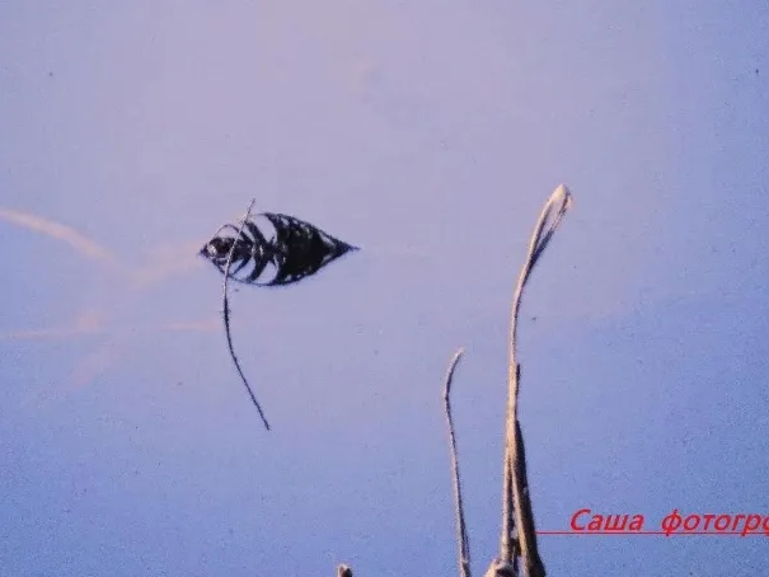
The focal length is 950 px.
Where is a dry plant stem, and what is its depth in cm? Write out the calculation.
Position in the image: (226, 319)
Edges: (249, 202), (267, 428)
Span in pixels = sqrt((267 - 249)^2 + (428 - 202)^2) = 227 px
Real span ≈ 20.0 cm
Distance = focal length * real span / span in pixels = 950 * 20.0 / 227 = 83.7 cm
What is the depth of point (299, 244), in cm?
83.1
